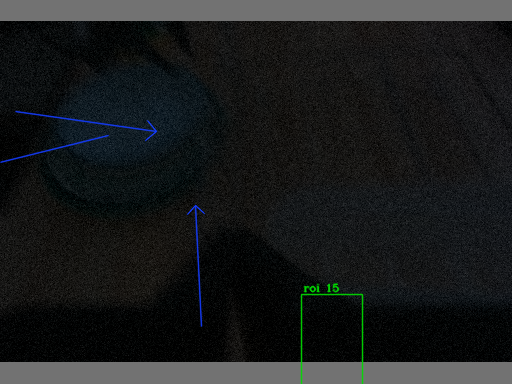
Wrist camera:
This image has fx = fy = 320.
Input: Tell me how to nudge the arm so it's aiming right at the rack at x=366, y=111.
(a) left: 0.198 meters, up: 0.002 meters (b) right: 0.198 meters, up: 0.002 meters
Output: b
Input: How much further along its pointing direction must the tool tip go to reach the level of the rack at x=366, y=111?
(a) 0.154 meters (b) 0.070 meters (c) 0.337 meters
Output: c
